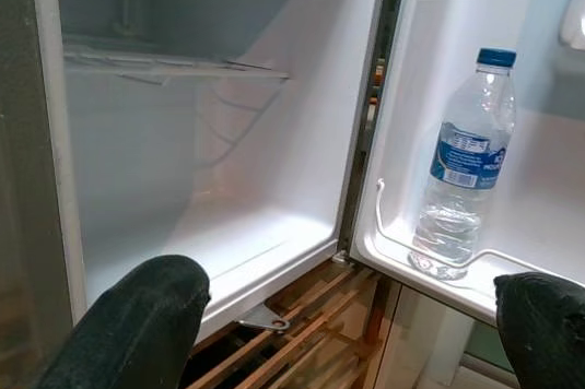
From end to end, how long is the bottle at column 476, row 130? ~193 millimeters
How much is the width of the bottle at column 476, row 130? ~59 millimeters
